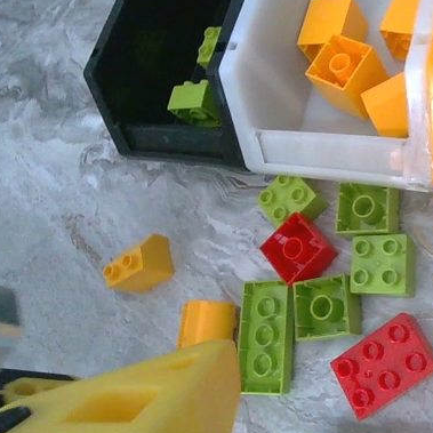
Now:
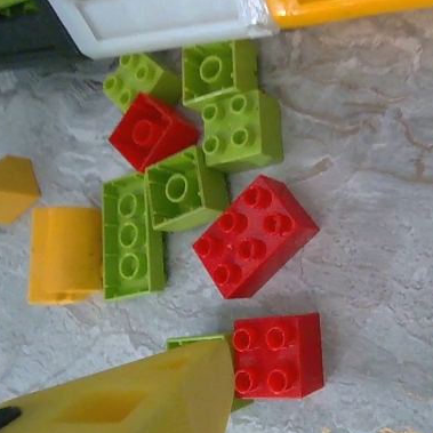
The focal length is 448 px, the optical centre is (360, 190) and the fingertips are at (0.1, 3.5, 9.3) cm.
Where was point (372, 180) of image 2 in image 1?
out of view
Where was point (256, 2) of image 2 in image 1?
[423, 168]
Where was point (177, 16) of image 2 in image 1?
[344, 161]
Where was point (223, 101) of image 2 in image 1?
[373, 238]
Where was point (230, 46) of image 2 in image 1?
[384, 191]
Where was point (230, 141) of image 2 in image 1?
[377, 276]
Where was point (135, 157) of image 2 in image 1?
[283, 269]
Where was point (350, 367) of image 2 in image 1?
out of view
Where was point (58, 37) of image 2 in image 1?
[230, 151]
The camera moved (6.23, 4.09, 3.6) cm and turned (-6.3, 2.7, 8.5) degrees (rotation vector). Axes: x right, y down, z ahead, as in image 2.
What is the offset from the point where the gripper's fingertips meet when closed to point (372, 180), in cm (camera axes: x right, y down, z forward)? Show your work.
In image 1: out of view, so can't triangulate
Estimated depth ≈ 19.8 cm
Right of the camera = (x - centre x) · depth / focal length = (372 - 360) · 19.8 / 448 = 0.5 cm
Down from the camera = (y - centre y) · depth / focal length = (180 - 190) · 19.8 / 448 = -0.4 cm
Offset = (right, down, depth) - fingertips = (0.5, -0.4, 19.8) - (0.1, 3.5, 9.3) = (0.4, -3.9, 10.5) cm
Between the fingers? no
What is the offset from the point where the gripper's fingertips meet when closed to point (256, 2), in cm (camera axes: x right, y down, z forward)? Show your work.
In image 1: (423, 168)
Lens distortion: small
With the camera's turn undone = (423, 168) rotated by (6.3, -2.7, -8.5) degrees = (395, 111)
Parallax in x = 395 - 256 = 139 px
Pixels from centre = 395 - 360 = 35 px
Depth = (focal length · move right - pixels from centre · move ahead) / parallax = (448 · 6.23 - 35 · 3.6) / 139 = (2791.04 - 126) / 139 = 2665.04 / 139 = 19.2 cm
Right of the camera = (x - centre x) · depth / focal length = (256 - 360) · 19.2 / 448 = -4.5 cm
Down from the camera = (y - centre y) · depth / focal length = (2 - 190) · 19.2 / 448 = -8.1 cm
Offset = (right, down, depth) - fingertips = (-4.5, -8.1, 19.2) - (0.1, 3.5, 9.3) = (-4.6, -11.6, 9.9) cm
Between the fingers? no
